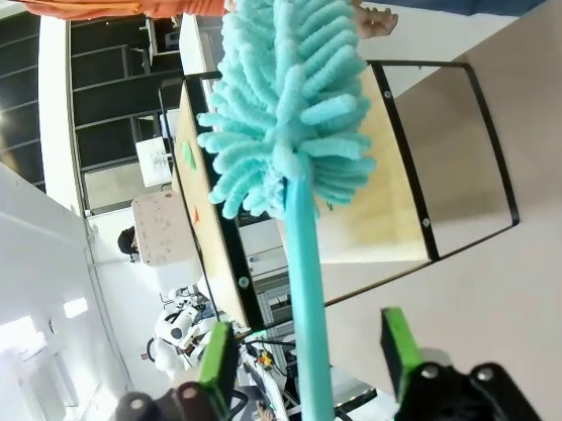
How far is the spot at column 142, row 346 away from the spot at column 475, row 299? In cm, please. ~640.9 cm
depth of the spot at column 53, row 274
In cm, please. That's 362.5 cm.
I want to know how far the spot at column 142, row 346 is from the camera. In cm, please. It's 579.4 cm away.
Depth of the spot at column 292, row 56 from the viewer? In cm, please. Roughly 15.2 cm from the viewpoint.
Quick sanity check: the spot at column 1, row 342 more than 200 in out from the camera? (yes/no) No.
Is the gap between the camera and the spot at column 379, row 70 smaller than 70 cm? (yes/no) Yes.
